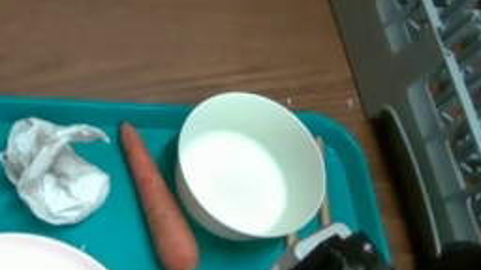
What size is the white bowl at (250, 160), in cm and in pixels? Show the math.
True size ≈ 11.5 cm
Edges: (250, 94), (250, 237)
Apparent size = 237 - 94 = 143 px
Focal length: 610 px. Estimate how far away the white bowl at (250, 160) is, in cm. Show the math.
Distance from the camera = focal length · true size / apparent size = 610 · 11.5 / 143 = 49.1 cm
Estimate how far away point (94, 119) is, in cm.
48.4
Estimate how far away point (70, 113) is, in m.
0.477
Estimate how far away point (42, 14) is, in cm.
51.9
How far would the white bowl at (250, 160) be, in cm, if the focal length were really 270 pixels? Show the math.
Distance from the camera = focal length · true size / apparent size = 270 · 11.5 / 143 = 21.7 cm
